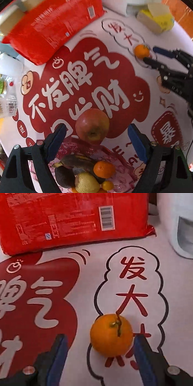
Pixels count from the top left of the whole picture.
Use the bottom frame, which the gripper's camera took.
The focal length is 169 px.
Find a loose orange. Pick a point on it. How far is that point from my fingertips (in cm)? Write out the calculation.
Where the fingertips would meet: at (101, 340), depth ≈ 12.9 cm
Loose orange: at (111, 335), depth ≈ 13.9 cm
Ahead = object depth − fingertip depth = 13.9 − 12.9 = 1.0 cm
Right of the fingertips ≈ 0.8 cm
Down from the fingertips ≈ -0.2 cm
Total distance = √(ahead² + right² + down²) = √(1.0² + 0.8² + (-0.2)²) = 1.3 cm
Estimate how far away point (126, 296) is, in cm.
20.3
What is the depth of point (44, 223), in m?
0.247
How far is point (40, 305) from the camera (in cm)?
20.9
